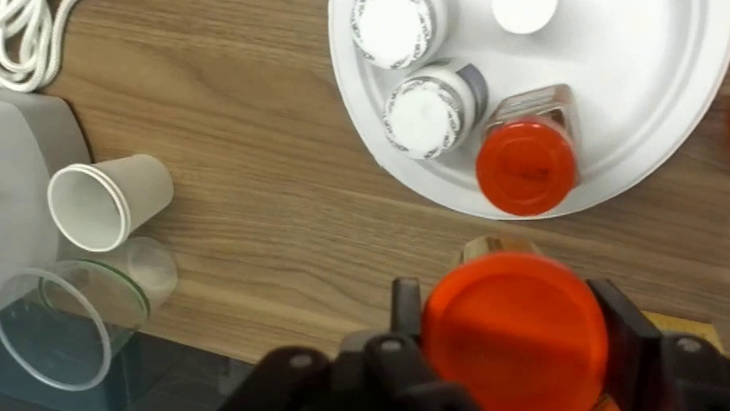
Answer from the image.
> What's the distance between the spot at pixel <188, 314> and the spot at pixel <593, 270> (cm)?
Around 32.7 cm.
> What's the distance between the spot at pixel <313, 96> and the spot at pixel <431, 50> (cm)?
Around 12.2 cm.
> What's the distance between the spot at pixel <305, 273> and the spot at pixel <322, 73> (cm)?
Around 15.0 cm.
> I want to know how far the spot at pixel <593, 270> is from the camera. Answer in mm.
Around 369 mm.
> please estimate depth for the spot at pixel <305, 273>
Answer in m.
Around 0.445 m.
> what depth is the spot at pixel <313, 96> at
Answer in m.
Around 0.394 m.
